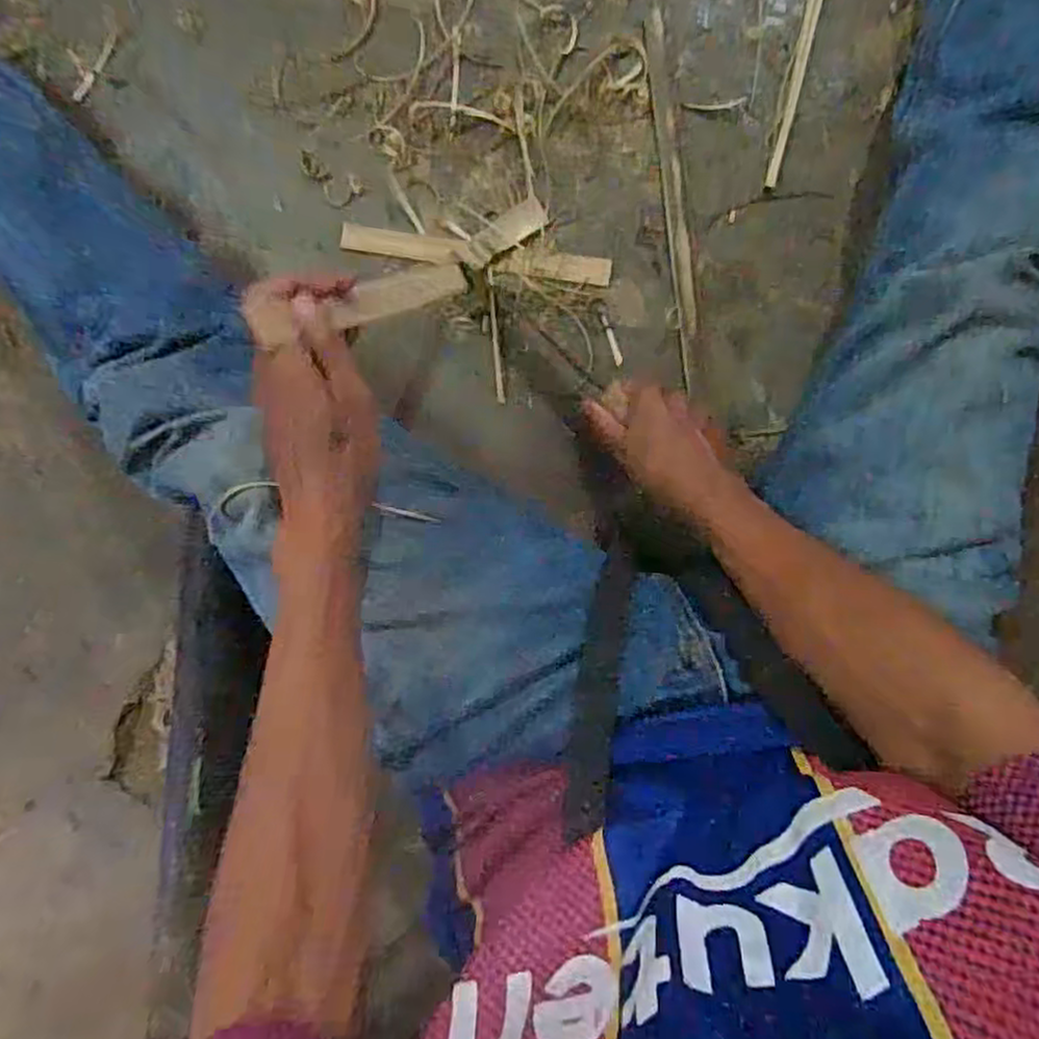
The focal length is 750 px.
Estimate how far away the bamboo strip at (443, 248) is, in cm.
65.9
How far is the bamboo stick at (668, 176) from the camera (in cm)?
64.9
